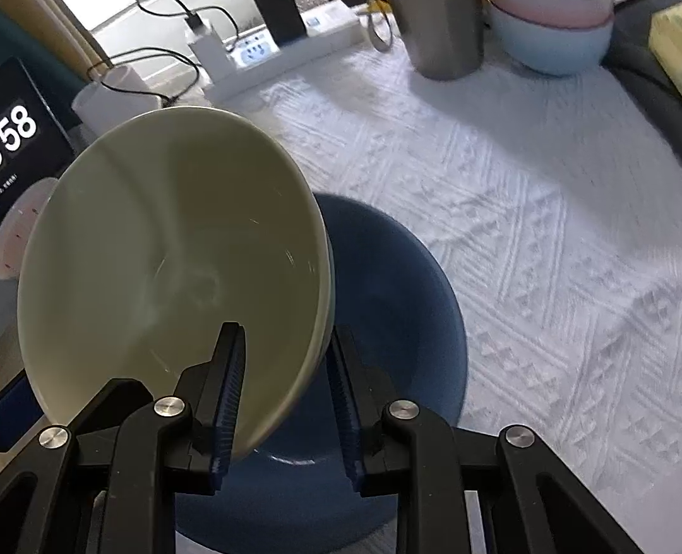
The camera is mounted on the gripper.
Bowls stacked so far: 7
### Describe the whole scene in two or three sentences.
A black two-fingered gripper holds a tilted pale green bowl by its rim above a round blue dish. They are over a white patterned cloth, with a power strip, a metal container and more bowls toward the back. Part of a dark screen showing white digits is visible at the left.

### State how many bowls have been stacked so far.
7 bowls

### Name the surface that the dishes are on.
A white textured cloth

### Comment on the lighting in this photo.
The lighting is fairly dim and uneven, with soft shadows across the cloth.

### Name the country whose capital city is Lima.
Peru

### Estimate the distance that separates the point @ (21, 223) and point (75, 358).
Approx. 0.327 m.

